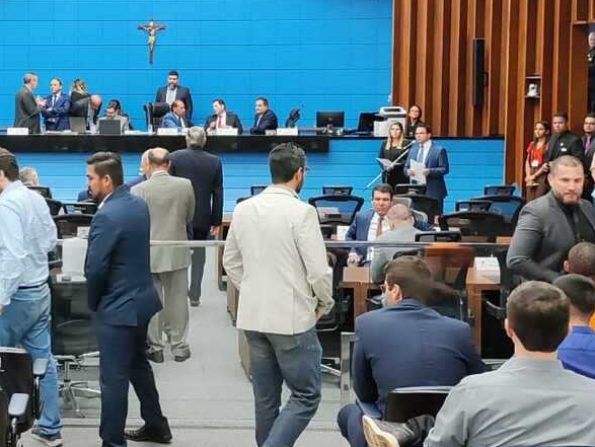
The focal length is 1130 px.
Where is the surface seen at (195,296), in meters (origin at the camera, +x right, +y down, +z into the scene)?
(-0.52, 0.37, 5.74)

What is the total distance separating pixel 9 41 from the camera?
17.2 meters

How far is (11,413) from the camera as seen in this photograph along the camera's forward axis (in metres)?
4.06

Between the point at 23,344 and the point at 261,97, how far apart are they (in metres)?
12.1

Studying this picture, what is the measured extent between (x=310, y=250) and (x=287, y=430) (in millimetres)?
713

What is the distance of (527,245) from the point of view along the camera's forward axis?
5725 millimetres

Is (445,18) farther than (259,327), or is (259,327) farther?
(445,18)

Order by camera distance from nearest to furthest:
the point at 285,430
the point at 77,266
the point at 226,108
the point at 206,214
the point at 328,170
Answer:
the point at 285,430 → the point at 77,266 → the point at 206,214 → the point at 328,170 → the point at 226,108

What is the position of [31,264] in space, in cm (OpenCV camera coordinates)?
(-126, 20, 530)

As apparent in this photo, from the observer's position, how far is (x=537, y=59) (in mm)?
15142

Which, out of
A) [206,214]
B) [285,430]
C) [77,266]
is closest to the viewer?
[285,430]

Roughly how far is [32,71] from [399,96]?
563 centimetres

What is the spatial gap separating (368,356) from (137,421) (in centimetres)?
198

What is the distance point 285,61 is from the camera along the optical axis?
17.8m

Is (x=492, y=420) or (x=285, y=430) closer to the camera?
(x=492, y=420)

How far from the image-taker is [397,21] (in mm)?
16959

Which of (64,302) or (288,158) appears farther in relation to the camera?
(64,302)

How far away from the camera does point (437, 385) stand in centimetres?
418

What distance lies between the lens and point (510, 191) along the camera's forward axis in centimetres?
1297

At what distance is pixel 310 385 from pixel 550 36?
11229 mm

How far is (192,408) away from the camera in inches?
234

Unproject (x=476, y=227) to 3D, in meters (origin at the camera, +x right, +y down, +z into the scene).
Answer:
(1.19, 0.02, 7.94)

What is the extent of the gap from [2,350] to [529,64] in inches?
462
